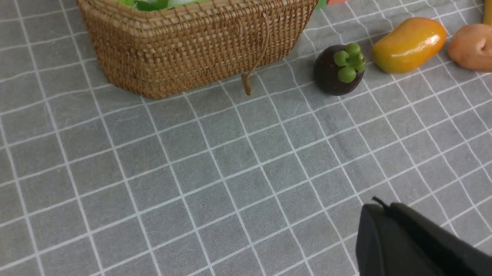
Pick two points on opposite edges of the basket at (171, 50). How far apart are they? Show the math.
True size ≈ 23.3 cm
Opposite edges: (94, 49), (291, 49)
Apparent size = 291 − 94 = 197 px
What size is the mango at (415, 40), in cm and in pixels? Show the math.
True size ≈ 10.5 cm
Opposite edges: (380, 68), (438, 22)
Apparent size = √((438 − 380)² + (68 − 22)²) = 74 px
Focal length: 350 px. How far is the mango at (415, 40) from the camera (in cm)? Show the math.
Distance from the camera = focal length × true size / apparent size = 350 × 10.5 / 74 = 49.7 cm
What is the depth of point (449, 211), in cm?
44.6
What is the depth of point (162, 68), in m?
0.361
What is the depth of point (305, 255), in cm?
38.5
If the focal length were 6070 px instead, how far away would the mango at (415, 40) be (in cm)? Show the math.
Distance from the camera = focal length × true size / apparent size = 6070 × 10.5 / 74 = 861.3 cm
